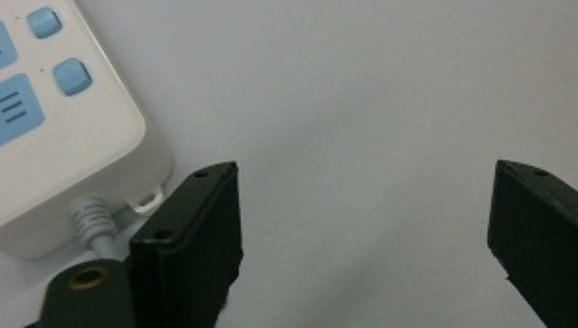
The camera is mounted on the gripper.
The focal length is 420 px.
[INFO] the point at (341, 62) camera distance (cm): 20.4
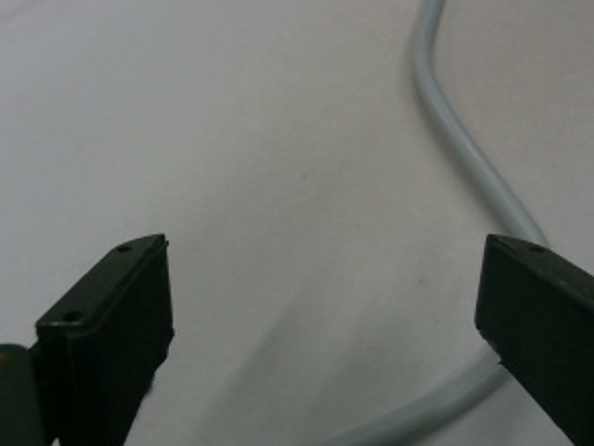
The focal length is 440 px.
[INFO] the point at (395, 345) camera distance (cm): 13.0
